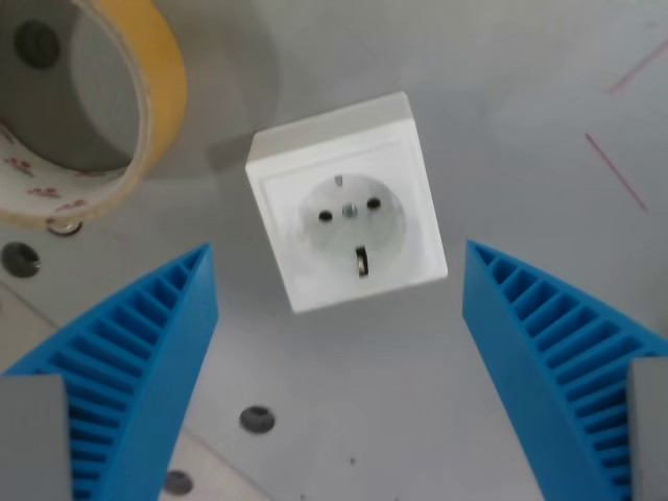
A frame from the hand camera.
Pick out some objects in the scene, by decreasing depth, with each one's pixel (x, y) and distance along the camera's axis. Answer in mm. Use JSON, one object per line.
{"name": "yellow tape roll", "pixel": [34, 192], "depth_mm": 241}
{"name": "white power socket", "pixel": [343, 198], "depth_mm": 240}

